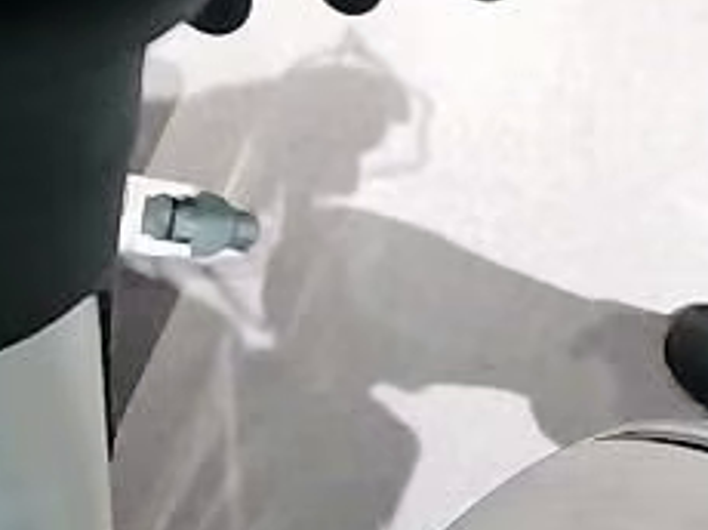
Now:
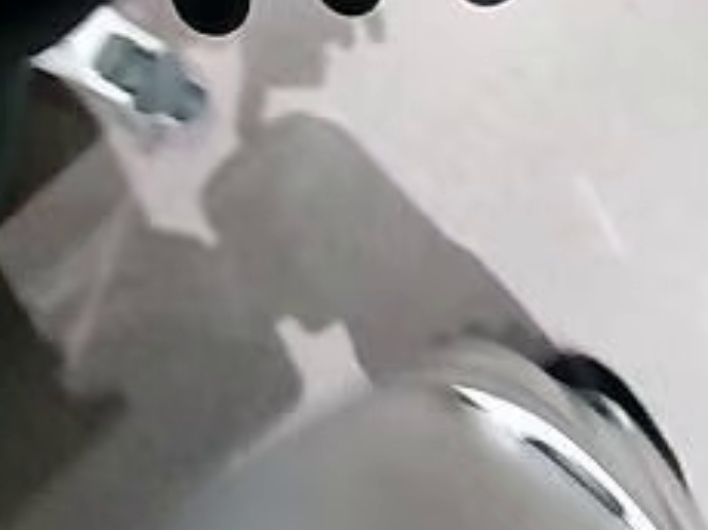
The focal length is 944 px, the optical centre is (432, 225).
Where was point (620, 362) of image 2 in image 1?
out of view
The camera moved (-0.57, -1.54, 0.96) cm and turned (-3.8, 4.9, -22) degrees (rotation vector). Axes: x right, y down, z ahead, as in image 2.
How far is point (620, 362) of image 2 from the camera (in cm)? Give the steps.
In image 1: out of view, so can't triangulate
Estimated depth ≈ 66.0 cm
